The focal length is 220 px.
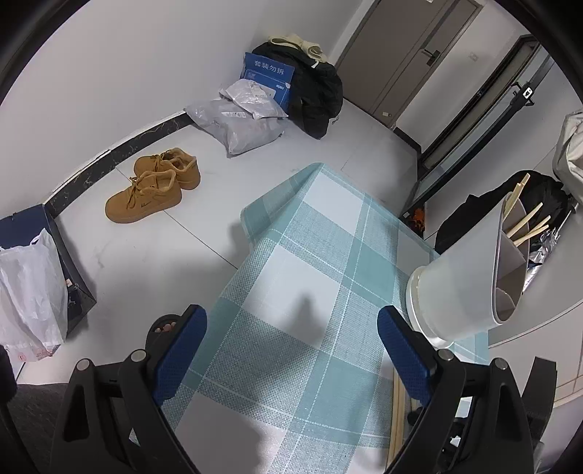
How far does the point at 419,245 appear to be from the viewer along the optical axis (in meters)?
0.316

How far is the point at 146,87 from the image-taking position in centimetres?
51.9

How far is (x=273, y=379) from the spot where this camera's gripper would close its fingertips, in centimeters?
6.6

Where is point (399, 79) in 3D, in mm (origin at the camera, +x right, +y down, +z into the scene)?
(1065, -1667, 1547)

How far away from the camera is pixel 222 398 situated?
127mm

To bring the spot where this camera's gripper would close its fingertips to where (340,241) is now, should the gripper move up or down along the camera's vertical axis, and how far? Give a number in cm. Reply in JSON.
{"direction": "up", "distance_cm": 4.4}

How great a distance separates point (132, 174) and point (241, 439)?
86.1cm

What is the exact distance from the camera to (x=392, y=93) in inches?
67.09

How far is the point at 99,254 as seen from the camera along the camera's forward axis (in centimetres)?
47.8

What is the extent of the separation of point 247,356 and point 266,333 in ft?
0.078

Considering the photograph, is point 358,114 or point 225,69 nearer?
point 225,69

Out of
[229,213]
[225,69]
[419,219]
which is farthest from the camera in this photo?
[419,219]

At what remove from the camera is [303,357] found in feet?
0.544

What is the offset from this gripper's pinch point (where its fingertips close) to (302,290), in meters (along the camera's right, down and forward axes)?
(0.010, 0.001, 0.066)

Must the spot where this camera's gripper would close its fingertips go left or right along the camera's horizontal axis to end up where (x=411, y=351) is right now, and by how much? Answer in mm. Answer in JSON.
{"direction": "right", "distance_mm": 48}

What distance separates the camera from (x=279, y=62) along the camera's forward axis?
79.7cm

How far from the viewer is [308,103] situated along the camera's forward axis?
3.171 feet

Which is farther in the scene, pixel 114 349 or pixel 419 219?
pixel 419 219

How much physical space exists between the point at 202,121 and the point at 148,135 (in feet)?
0.826

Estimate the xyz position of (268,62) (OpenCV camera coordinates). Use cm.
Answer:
(-11.0, -90.0, 80.4)

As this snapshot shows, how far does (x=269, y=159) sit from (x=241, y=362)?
0.926 m

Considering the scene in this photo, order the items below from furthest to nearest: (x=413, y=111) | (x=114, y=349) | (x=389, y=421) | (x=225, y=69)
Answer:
(x=413, y=111)
(x=225, y=69)
(x=114, y=349)
(x=389, y=421)

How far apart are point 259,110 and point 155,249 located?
739mm

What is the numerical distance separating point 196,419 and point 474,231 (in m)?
0.288

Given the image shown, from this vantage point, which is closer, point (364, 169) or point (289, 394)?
point (289, 394)

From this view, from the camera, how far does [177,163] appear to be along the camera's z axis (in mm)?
631

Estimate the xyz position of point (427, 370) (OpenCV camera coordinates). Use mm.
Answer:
(49, 44, 61)
